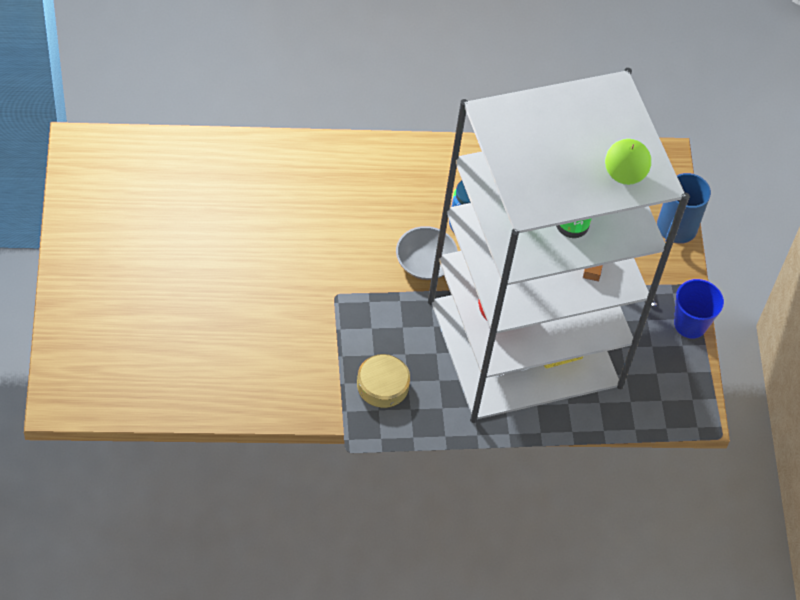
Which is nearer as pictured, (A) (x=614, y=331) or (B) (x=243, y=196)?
(A) (x=614, y=331)

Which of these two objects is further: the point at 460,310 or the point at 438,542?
the point at 438,542

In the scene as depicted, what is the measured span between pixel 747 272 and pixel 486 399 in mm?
1171

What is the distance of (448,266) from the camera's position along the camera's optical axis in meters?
3.144

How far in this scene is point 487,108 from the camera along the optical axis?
9.229ft

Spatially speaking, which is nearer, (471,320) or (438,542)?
(471,320)

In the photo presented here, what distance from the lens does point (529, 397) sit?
3179mm

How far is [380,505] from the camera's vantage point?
3.789m

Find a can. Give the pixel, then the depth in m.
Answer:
[383, 380], 3.143 m

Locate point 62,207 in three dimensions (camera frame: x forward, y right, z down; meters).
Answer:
(3.319, -0.576, -0.158)

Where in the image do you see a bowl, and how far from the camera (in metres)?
(421, 251), 3.321 metres

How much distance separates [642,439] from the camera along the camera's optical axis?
10.370 feet

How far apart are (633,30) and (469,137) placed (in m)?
1.156

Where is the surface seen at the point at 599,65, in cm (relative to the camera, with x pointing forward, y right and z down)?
(442.8, 45.4, -53.4)

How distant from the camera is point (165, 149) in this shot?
3401mm

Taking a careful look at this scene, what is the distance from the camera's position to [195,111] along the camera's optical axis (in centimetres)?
427.0

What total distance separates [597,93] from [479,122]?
18.6 centimetres

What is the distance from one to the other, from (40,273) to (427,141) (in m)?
0.721

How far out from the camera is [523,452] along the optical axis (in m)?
3.876
